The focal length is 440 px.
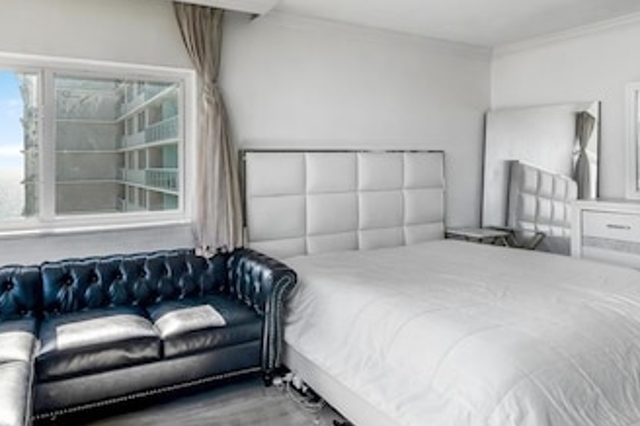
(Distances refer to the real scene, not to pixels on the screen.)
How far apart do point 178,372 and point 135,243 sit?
1023mm

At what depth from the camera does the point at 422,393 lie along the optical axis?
196cm

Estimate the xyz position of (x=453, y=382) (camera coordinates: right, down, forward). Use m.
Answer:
(0.48, 0.62, 1.86)

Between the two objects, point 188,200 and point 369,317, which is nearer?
point 369,317

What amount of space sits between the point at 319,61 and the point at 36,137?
228 cm

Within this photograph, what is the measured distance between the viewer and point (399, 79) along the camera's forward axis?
424 centimetres

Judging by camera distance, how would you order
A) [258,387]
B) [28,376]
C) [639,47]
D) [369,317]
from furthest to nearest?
1. [639,47]
2. [258,387]
3. [369,317]
4. [28,376]

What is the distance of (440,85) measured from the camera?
4527 mm

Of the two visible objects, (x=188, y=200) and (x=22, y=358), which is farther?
(x=188, y=200)

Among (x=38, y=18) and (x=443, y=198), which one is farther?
(x=443, y=198)

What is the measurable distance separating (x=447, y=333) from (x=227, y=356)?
4.16 feet

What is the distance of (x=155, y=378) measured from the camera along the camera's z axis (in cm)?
239

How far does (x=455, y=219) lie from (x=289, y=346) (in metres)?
2.67

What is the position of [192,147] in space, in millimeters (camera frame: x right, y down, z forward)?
(-989, -511, 3218)

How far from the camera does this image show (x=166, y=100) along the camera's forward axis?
10.5 feet

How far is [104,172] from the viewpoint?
2975mm

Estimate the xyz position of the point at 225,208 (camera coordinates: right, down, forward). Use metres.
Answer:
(-0.70, -0.06, 3.11)

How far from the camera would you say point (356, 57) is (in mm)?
3934

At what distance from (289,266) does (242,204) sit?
63cm

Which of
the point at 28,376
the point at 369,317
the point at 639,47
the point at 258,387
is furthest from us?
the point at 639,47

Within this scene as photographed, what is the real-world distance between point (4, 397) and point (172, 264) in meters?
1.38

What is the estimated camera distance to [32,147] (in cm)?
270

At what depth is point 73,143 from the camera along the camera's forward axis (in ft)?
9.31
